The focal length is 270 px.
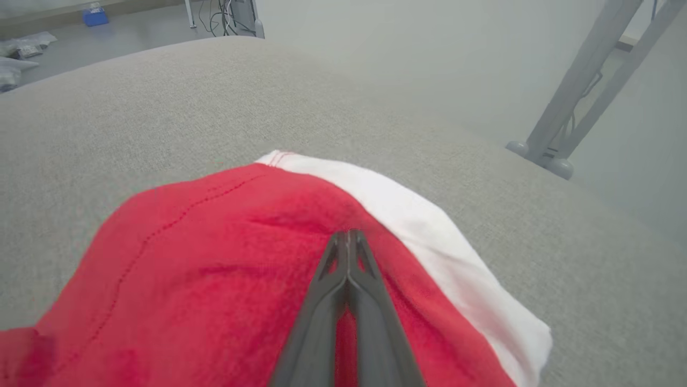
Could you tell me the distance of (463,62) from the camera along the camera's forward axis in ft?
1.540

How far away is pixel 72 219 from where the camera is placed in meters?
0.169

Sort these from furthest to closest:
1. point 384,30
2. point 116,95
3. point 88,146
point 384,30
point 116,95
point 88,146

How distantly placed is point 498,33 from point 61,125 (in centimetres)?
58.4

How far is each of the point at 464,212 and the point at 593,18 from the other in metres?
0.359

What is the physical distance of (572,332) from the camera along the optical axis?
128 millimetres

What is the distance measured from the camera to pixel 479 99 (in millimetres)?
481

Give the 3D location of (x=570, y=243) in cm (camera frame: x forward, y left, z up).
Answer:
(17.3, -15.4, -3.5)

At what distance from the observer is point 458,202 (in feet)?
0.624

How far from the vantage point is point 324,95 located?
310 mm

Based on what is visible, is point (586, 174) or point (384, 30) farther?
point (384, 30)

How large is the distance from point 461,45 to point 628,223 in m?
0.384

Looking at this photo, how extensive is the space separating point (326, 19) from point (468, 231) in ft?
2.333

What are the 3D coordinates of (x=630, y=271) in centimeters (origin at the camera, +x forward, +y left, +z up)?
(16.0, -18.6, -5.1)

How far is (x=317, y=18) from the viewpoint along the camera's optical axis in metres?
0.705

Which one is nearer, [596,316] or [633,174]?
[596,316]

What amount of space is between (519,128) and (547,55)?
0.119 metres

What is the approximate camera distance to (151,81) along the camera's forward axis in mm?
327

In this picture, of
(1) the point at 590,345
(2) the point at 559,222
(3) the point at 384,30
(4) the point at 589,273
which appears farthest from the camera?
(3) the point at 384,30

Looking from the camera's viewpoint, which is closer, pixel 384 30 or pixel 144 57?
pixel 144 57

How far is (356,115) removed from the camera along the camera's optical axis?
27.9 centimetres

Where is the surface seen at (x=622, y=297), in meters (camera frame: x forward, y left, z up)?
(0.146, -0.164, -0.062)

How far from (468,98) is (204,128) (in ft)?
1.500
